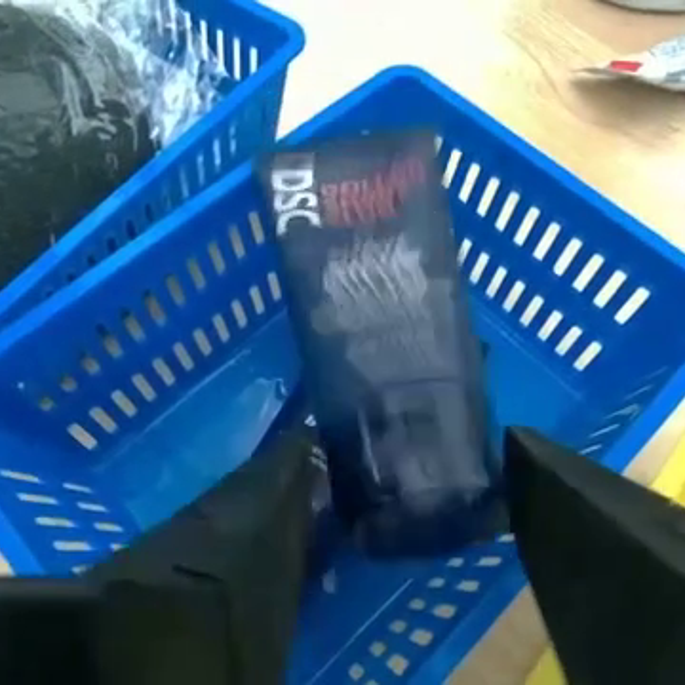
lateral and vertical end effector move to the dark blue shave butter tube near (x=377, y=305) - Left 0.2 inches, up 0.9 inches.
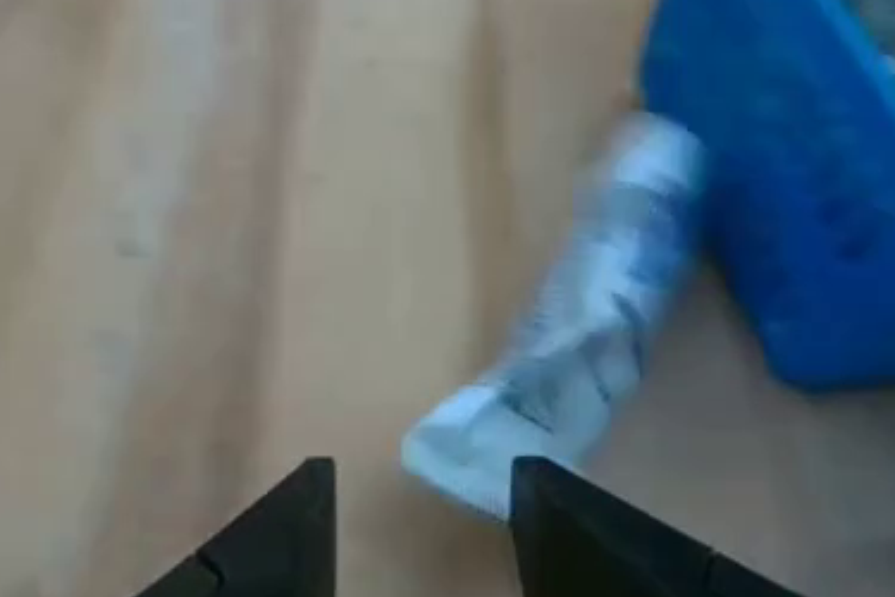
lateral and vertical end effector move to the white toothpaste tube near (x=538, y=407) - Right 0.8 inches, up 0.2 inches.
